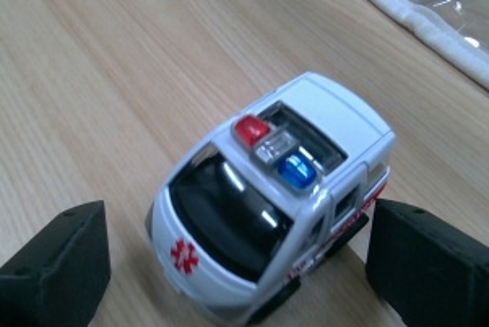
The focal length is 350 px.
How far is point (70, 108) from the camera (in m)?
0.135
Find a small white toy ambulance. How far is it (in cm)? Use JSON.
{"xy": [275, 199], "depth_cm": 8.2}
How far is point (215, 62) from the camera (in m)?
0.148
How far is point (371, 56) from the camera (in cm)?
15.0
